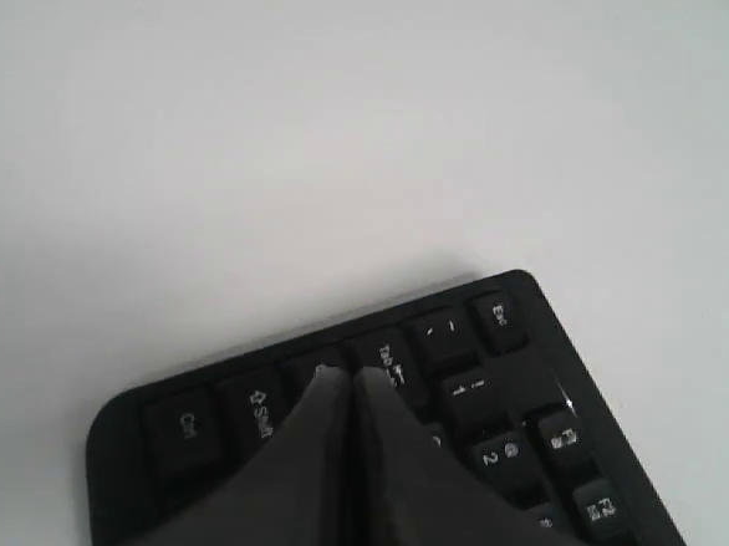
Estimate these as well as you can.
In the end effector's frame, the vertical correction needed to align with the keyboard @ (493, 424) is 1.0 in down.
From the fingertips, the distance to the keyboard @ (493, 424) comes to 2.5 in.
